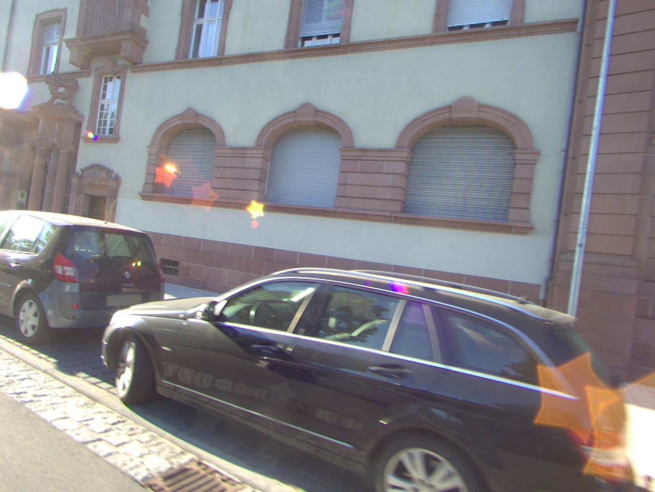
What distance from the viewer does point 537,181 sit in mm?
8668

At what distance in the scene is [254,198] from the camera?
11.2 meters

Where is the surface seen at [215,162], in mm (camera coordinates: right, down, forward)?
(-3320, -2347, 11836)

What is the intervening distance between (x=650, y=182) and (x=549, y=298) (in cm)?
257

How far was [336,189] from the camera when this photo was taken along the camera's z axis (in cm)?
1077

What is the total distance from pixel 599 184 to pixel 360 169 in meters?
4.88

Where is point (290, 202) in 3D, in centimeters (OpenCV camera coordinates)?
(-105, -117, 1125)

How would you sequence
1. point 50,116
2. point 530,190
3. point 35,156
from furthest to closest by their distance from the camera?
point 35,156
point 50,116
point 530,190

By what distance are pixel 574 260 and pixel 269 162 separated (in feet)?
25.6

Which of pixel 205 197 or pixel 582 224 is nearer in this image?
pixel 582 224

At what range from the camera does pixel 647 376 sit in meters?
7.15

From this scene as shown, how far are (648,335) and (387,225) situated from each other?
525 cm

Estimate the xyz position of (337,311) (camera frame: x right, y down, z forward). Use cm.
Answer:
(8, 47, 305)

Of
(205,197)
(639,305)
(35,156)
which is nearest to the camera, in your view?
(639,305)

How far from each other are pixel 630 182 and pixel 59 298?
9.22 m

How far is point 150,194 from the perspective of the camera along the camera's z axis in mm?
12660

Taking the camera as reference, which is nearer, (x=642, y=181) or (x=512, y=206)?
(x=642, y=181)

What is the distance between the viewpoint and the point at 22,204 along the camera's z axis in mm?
15689

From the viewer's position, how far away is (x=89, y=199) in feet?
47.0

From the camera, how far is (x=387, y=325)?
370 cm

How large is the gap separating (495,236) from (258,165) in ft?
20.8

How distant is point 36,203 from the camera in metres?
14.0

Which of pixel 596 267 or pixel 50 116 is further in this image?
pixel 50 116
